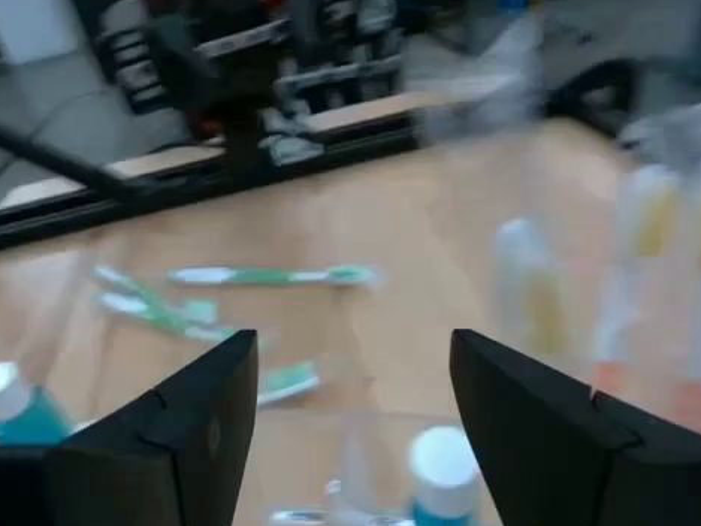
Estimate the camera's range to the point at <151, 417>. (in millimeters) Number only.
64

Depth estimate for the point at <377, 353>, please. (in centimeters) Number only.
32.7

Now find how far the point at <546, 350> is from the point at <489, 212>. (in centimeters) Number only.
16.3

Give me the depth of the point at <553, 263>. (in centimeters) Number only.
37.3

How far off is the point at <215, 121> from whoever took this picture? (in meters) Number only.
0.505

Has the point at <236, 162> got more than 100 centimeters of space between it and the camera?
No

